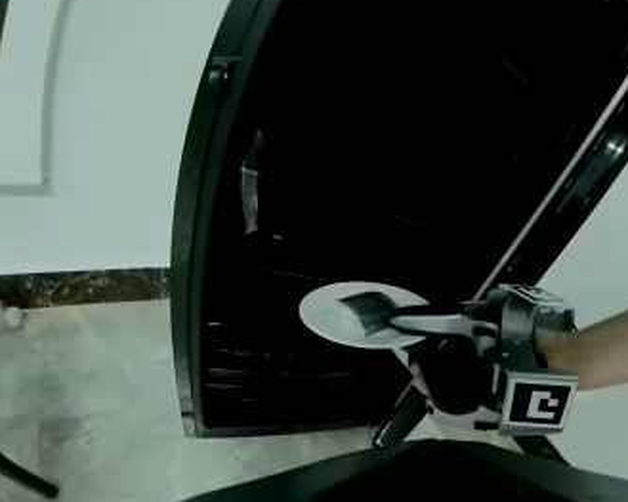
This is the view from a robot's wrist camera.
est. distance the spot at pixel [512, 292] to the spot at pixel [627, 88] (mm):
285
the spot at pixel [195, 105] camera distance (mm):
215
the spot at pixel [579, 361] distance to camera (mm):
153
